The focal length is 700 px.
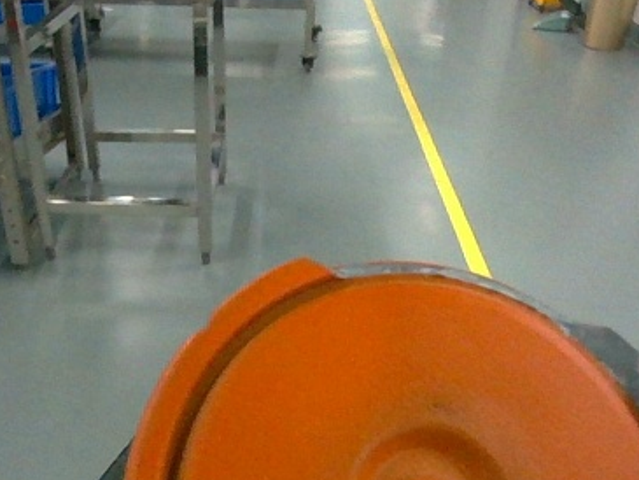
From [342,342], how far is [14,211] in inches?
79.07

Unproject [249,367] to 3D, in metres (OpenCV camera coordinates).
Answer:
(-0.007, 0.013, 0.071)

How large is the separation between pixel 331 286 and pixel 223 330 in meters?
0.012

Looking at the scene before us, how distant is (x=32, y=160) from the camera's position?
6.284ft

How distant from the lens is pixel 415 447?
0.071 meters

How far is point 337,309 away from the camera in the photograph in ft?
0.236

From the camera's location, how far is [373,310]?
72 mm

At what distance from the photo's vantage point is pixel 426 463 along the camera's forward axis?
7.1 centimetres

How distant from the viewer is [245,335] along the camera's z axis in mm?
71

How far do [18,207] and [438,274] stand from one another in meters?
2.019

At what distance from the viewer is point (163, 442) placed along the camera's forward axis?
0.069m

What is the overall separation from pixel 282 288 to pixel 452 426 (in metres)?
0.022

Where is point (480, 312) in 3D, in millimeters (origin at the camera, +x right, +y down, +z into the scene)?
(16, 7, 72)

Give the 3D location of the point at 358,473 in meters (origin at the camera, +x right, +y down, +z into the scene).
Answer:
(0.004, 0.024, 0.071)

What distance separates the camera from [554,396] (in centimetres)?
7.2

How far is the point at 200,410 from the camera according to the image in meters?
0.070
